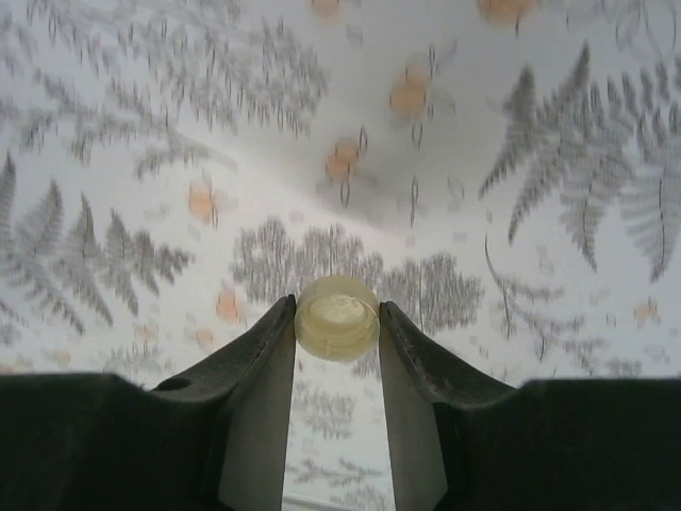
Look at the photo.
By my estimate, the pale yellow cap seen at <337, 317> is 14.7 cm from the camera.
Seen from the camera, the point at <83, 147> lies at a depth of 16.6 cm.
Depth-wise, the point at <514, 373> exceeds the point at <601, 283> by 3.7 cm.
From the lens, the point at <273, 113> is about 15.5 cm away.
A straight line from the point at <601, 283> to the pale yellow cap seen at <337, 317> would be 13.1 cm long.
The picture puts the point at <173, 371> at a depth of 24.0 cm.
